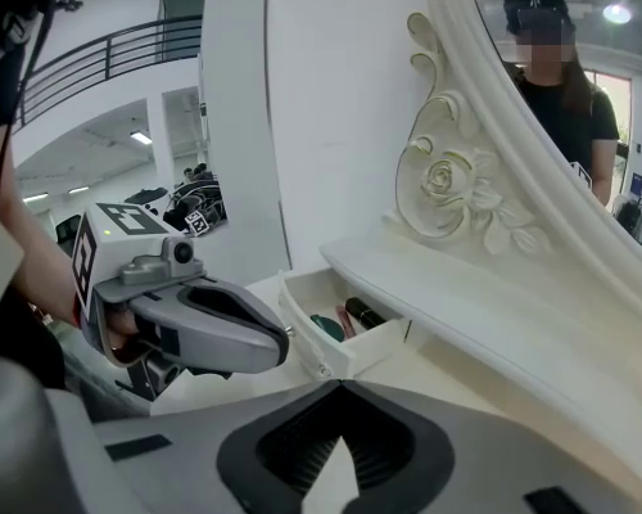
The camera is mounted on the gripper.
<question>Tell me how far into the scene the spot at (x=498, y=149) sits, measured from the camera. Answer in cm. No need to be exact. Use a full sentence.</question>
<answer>In camera coordinates, the spot at (x=498, y=149) has a depth of 14 centimeters.</answer>
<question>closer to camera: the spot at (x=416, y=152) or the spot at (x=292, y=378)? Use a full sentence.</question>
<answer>Of the spot at (x=416, y=152) and the spot at (x=292, y=378), the shallower in depth is the spot at (x=292, y=378).</answer>
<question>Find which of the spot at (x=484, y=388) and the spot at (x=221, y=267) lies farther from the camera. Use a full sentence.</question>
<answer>Ranking the spot at (x=484, y=388) and the spot at (x=221, y=267) by depth, the farther comes out as the spot at (x=221, y=267).</answer>
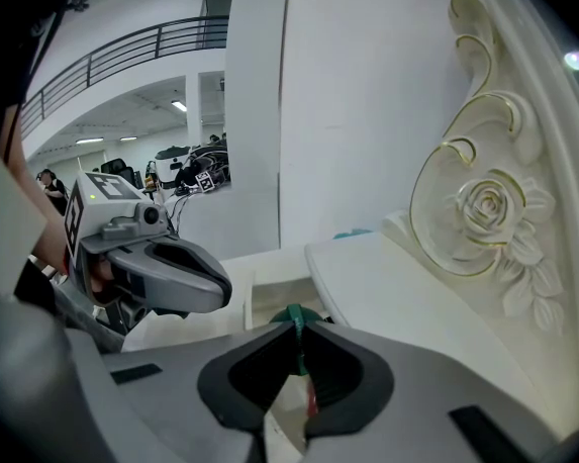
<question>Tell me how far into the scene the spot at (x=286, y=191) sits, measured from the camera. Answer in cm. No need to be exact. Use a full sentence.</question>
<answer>In camera coordinates, the spot at (x=286, y=191) has a depth of 74 centimeters.</answer>
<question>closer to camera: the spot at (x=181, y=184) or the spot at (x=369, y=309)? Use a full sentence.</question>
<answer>Of the spot at (x=181, y=184) and the spot at (x=369, y=309), the shallower in depth is the spot at (x=369, y=309).</answer>
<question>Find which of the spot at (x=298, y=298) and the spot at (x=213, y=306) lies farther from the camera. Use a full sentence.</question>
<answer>Ranking the spot at (x=298, y=298) and the spot at (x=213, y=306) by depth, the farther comes out as the spot at (x=298, y=298).</answer>
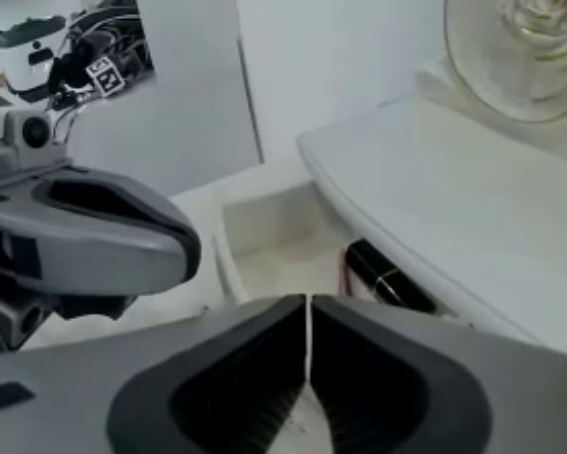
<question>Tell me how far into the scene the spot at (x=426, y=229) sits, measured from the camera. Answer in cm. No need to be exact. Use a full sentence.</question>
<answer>In camera coordinates, the spot at (x=426, y=229) has a depth of 14 centimeters.</answer>
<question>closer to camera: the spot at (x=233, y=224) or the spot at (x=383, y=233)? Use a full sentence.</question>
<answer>Of the spot at (x=233, y=224) and the spot at (x=383, y=233), the shallower in depth is the spot at (x=383, y=233).</answer>
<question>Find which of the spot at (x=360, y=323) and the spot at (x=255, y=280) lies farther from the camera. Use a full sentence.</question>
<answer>Ranking the spot at (x=360, y=323) and the spot at (x=255, y=280) by depth, the farther comes out as the spot at (x=255, y=280).</answer>
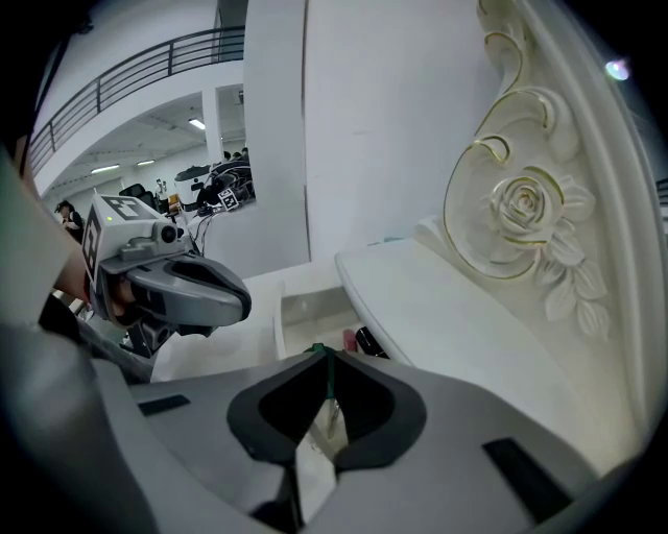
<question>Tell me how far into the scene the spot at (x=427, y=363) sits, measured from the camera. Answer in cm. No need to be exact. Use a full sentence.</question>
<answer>In camera coordinates, the spot at (x=427, y=363) has a depth of 8 centimeters.</answer>
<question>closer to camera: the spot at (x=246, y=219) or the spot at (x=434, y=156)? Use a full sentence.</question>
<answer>Of the spot at (x=246, y=219) and the spot at (x=434, y=156), the shallower in depth is the spot at (x=434, y=156).</answer>
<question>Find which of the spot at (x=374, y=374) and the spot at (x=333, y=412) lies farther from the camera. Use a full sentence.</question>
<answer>Ranking the spot at (x=374, y=374) and the spot at (x=333, y=412) by depth, the farther comes out as the spot at (x=333, y=412).</answer>
